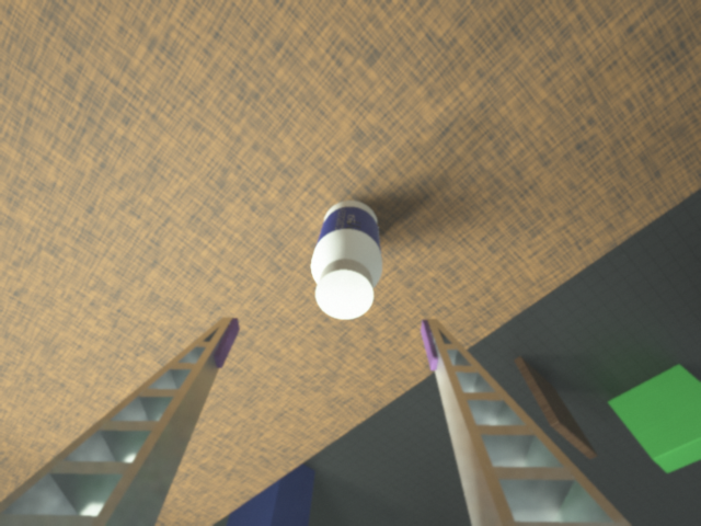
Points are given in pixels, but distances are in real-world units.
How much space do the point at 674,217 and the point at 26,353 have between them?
1.716 m

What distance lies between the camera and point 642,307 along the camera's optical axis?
4.492 ft

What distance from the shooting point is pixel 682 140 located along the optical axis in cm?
23.1

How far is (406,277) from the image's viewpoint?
11.24 inches

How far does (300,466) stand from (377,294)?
6.382 ft

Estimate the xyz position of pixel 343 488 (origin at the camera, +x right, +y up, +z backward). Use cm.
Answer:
(-4.2, -132.0, -199.2)

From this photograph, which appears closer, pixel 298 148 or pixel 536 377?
pixel 298 148

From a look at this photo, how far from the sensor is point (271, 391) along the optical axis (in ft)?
1.153

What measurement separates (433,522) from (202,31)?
2.671m

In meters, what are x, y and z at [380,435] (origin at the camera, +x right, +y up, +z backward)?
(0.157, -0.900, -1.772)

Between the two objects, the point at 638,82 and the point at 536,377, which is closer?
the point at 638,82

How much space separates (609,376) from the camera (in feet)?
5.049

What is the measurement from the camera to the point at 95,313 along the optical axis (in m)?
0.313

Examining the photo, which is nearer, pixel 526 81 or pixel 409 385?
pixel 526 81

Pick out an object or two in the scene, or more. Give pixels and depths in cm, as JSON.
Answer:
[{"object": "bottle", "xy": [347, 260], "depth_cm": 18.1}]

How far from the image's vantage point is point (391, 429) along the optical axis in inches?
68.74

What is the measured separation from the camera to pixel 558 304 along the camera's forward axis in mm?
1375

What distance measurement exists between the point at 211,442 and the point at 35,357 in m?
0.198
